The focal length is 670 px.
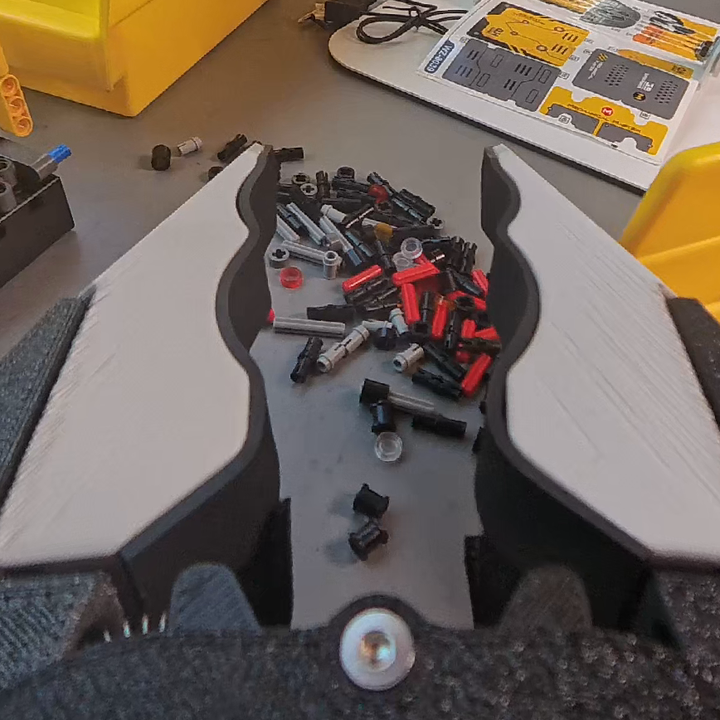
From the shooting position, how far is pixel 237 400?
0.263 feet

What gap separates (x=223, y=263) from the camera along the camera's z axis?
0.10m

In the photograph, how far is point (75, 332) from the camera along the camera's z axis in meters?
0.09

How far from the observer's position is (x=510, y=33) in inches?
12.99

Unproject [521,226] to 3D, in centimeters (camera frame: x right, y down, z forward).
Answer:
(2.6, -2.2, 10.4)

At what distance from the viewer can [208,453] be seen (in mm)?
75

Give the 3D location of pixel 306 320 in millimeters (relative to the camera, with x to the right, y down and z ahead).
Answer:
(-17, -16, 224)

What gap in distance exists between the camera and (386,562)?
0.19m

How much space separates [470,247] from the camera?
0.24m

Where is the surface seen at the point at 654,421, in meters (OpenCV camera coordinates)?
(0.033, 0.006, 0.077)

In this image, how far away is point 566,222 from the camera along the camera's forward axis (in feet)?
0.34

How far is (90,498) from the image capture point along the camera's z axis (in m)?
0.07
